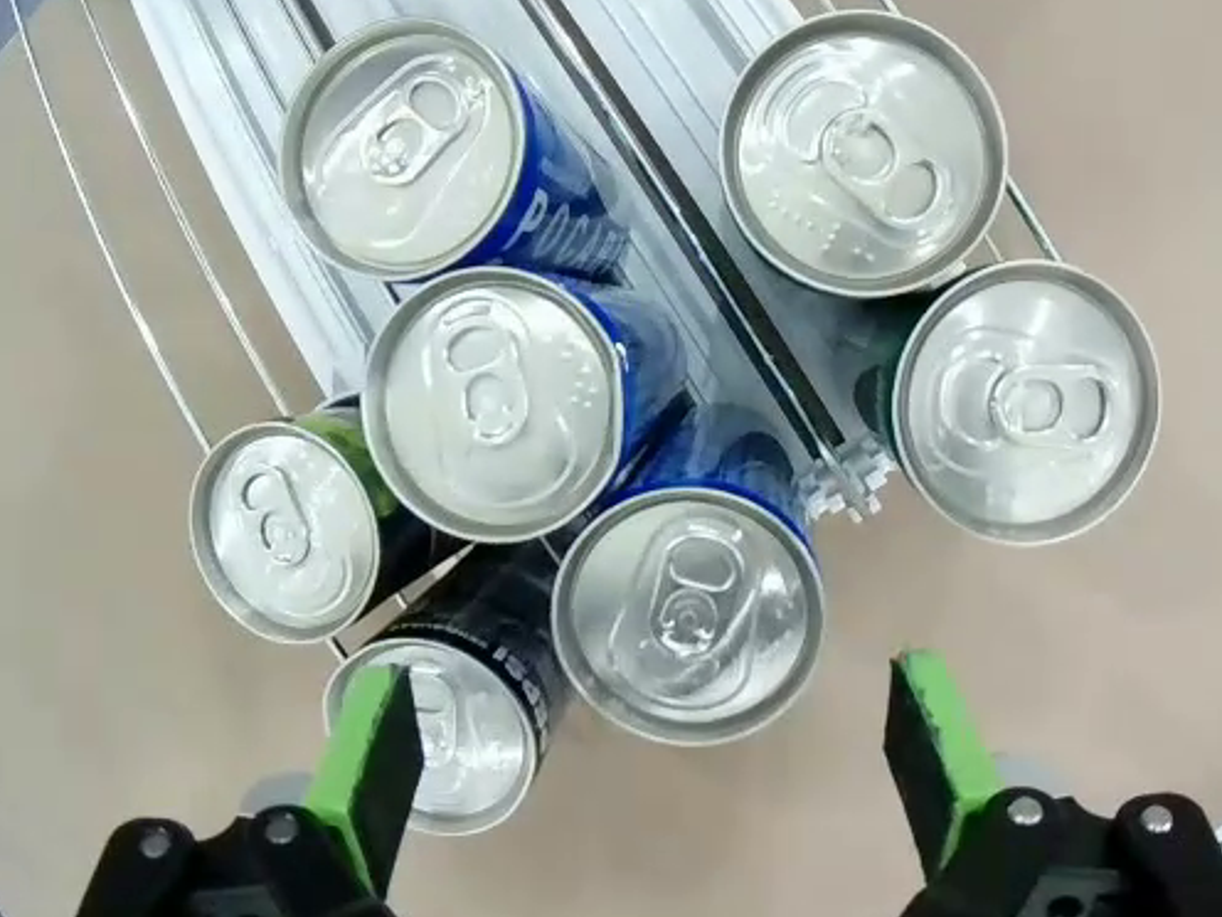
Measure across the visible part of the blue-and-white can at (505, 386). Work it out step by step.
Real size: about 5.2 cm
Edges: (397, 308), (620, 471)
Size in pixels = sqrt((620 - 397)^2 + (471 - 308)^2) = 276 px
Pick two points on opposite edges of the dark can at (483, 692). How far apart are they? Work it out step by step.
Real size: about 4.6 cm
Edges: (412, 610), (543, 761)
Size in pixels = sqrt((543 - 412)^2 + (761 - 610)^2) = 200 px
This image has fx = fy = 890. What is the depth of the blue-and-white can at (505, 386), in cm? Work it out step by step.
Distance from the camera = focal length * real size / size in pixels = 890 * 5.2 / 276 = 16.8 cm
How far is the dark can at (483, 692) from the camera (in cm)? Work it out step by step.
Distance from the camera = focal length * real size / size in pixels = 890 * 4.6 / 200 = 20.5 cm
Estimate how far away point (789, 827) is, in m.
0.315
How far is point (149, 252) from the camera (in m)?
0.321
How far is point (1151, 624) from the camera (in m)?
0.290
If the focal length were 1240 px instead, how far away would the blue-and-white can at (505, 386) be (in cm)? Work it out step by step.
Distance from the camera = focal length * real size / size in pixels = 1240 * 5.2 / 276 = 23.4 cm
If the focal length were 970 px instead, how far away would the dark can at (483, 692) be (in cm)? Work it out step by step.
Distance from the camera = focal length * real size / size in pixels = 970 * 4.6 / 200 = 22.3 cm
